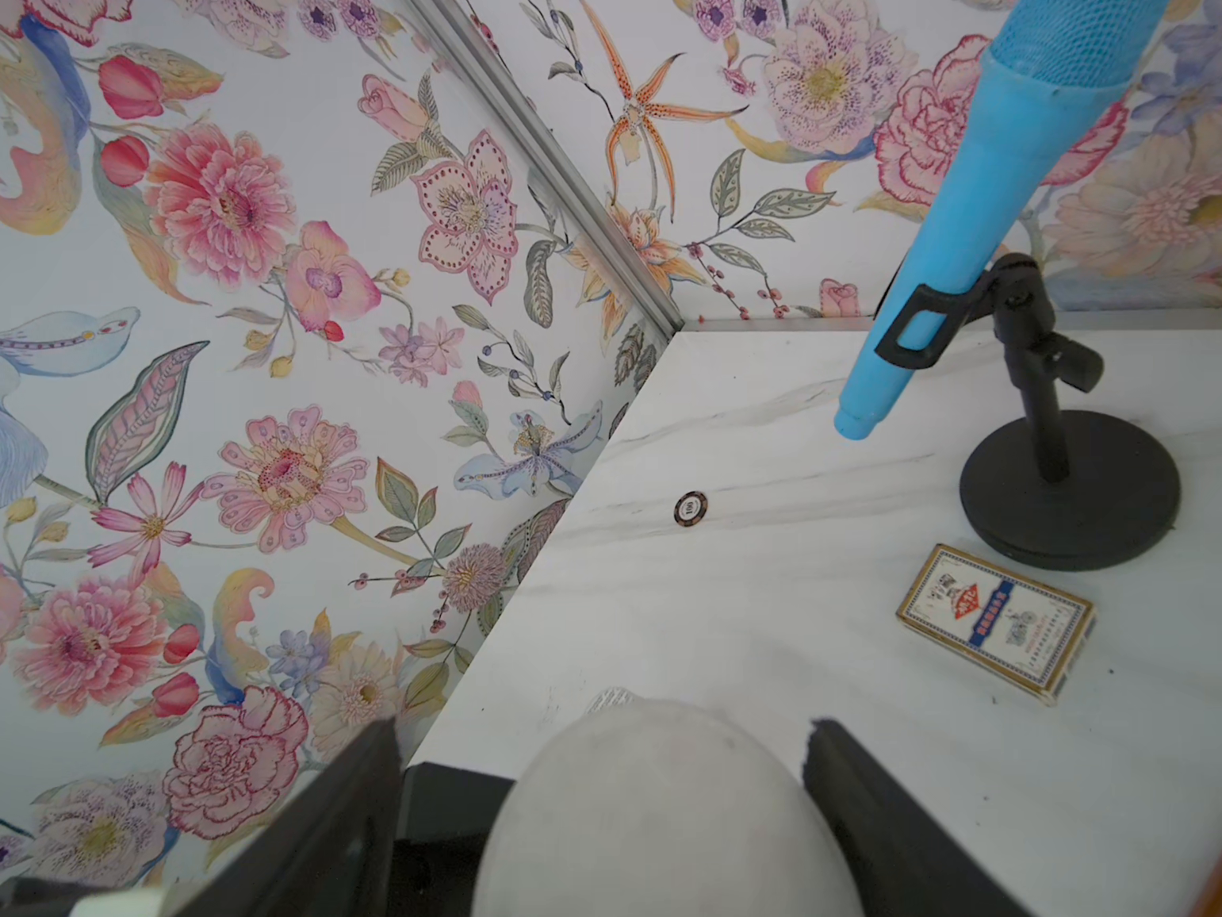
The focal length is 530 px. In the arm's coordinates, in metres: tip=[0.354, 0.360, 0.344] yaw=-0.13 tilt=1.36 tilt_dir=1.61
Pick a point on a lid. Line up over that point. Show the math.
Lid: pixel (666, 825)
Where the gripper would land: (606, 759)
Offset right in the picture ≈ 0.017 m
Offset up in the picture ≈ -0.014 m
Picture right, in the arm's axes = (cos(yaw), sin(yaw)) = (cos(-0.13), sin(-0.13)) = (0.992, -0.130)
Picture up, in the arm's axes = (-sin(yaw), cos(yaw)) = (0.130, 0.992)
Move = offset right × picture right + offset up × picture up = 0.017 × (0.992, -0.130) + (-0.014) × (0.130, 0.992) = (0.015, -0.016) m
Target = tip + move = (0.354, 0.360) + (0.015, -0.016) = (0.369, 0.344) m
Distance to move = √(0.015² + (-0.016)²) = 0.022 m
Lined up before the move (within 0.02 m)? 0.022 ≥ 0.02, so no
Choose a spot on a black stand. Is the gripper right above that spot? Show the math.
Black stand: pixel (1070, 494)
Where the gripper would land: (606, 759)
Offset right in the picture ≈ 0.149 m
Offset up in the picture ≈ 0.207 m
Picture right, in the arm's axes = (cos(yaw), sin(yaw)) = (cos(-0.13), sin(-0.13)) = (0.992, -0.130)
Picture up, in the arm's axes = (-sin(yaw), cos(yaw)) = (0.130, 0.992)
Move = offset right × picture right + offset up × picture up = 0.149 × (0.992, -0.130) + 0.207 × (0.130, 0.992) = (0.175, 0.186) m
Target = tip + move = (0.354, 0.360) + (0.175, 0.186) = (0.529, 0.546) m
Distance to move = √(0.175² + 0.186²) = 0.255 m
Lined up (within 0.02 m)? 0.255 ≥ 0.02, so no
